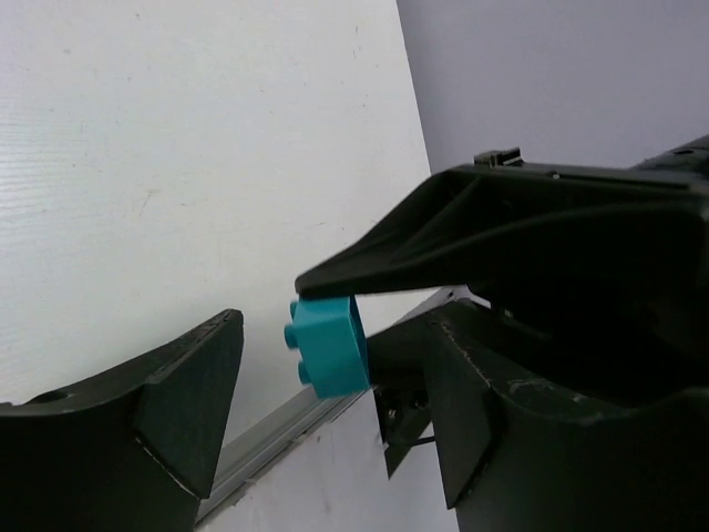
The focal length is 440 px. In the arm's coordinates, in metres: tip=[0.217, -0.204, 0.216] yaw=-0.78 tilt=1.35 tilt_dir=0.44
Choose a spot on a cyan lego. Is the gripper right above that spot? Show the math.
Cyan lego: pixel (329, 344)
Spot straight below the gripper: (55, 347)
Error right in the picture ≈ -0.006 m, ignoring height (the point only appears right of the landing spot because of the viewpoint)
Error up in the picture ≈ -0.009 m
Picture right, in the arm's axes = (cos(yaw), sin(yaw)) = (cos(-0.78), sin(-0.78)) = (0.711, -0.703)
Picture up, in the arm's axes = (-sin(yaw), cos(yaw)) = (0.703, 0.711)
Move = error right × picture right + error up × picture up = -0.006 × (0.711, -0.703) + (-0.009) × (0.703, 0.711) = (-0.011, -0.002) m
Goal = tip + move = (0.217, -0.204) + (-0.011, -0.002) = (0.206, -0.206) m
Length of the move = √((-0.011)² + (-0.002)²) = 0.011 m
Lined up (within 0.02 m)? 0.011 < 0.02, so yes
